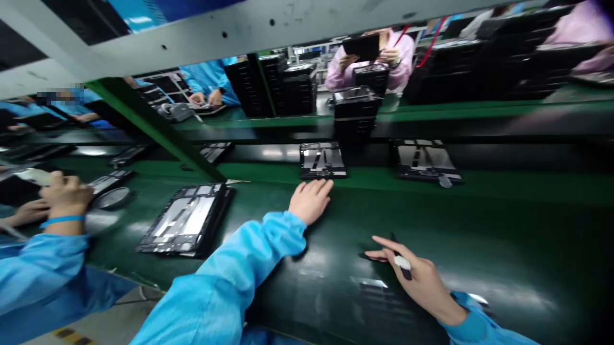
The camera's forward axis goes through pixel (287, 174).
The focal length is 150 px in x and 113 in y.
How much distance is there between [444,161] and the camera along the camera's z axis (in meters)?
0.47

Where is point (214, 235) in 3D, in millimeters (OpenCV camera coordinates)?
(-192, 215, 403)

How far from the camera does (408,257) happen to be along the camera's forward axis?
242mm

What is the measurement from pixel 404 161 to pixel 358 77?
0.69 meters

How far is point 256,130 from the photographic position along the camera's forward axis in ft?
4.28

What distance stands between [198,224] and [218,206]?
0.07 metres

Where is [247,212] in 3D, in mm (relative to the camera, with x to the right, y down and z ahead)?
(-121, 155, 462)

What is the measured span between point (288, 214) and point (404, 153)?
1.577ft

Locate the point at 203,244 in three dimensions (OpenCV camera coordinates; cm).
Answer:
(-20.0, 22.4, 36.4)

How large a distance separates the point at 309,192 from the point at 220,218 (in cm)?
27.4

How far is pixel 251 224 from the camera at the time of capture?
12.69 inches

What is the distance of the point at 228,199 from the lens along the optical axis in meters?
0.48

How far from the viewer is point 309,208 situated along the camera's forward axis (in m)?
0.33

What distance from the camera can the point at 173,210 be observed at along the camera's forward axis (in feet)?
1.43

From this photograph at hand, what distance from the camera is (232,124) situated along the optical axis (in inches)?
49.81

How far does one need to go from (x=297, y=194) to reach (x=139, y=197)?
0.65m

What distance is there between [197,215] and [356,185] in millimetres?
457

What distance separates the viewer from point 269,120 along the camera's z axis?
3.427 ft
